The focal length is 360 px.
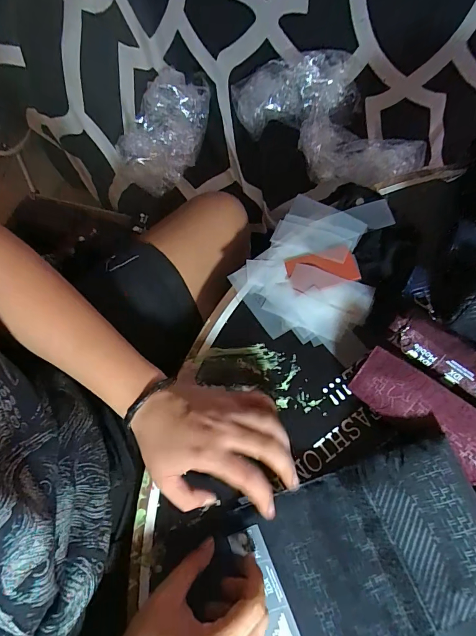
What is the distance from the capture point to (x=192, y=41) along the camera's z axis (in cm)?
89.5

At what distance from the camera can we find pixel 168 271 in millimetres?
490

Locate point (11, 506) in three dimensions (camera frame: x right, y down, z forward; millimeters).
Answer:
(-148, 123, 237)

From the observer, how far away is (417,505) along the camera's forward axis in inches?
12.81

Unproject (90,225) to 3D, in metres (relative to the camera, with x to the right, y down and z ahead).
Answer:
(-0.372, -0.232, 0.915)

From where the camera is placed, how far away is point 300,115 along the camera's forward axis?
90.2 cm

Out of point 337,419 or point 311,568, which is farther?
point 337,419

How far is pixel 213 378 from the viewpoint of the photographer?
1.396 feet

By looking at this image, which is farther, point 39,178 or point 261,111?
point 39,178

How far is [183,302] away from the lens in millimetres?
482

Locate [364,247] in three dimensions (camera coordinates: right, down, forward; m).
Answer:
(0.165, -0.091, 0.474)

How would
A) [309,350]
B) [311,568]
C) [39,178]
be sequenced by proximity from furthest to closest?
[39,178] → [309,350] → [311,568]

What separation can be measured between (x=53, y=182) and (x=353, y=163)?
0.967m

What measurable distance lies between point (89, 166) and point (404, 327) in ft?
2.889

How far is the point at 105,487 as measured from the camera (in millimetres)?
328

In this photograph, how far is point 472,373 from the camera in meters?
0.359

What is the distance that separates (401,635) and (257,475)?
0.171 meters

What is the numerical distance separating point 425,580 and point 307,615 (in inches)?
4.18

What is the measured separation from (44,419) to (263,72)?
34.93 inches

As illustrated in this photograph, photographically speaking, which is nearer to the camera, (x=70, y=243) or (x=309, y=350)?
(x=309, y=350)

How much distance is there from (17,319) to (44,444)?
0.112m

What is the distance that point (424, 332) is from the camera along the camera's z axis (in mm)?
372

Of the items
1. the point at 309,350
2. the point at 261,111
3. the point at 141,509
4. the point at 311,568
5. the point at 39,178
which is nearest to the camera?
the point at 311,568
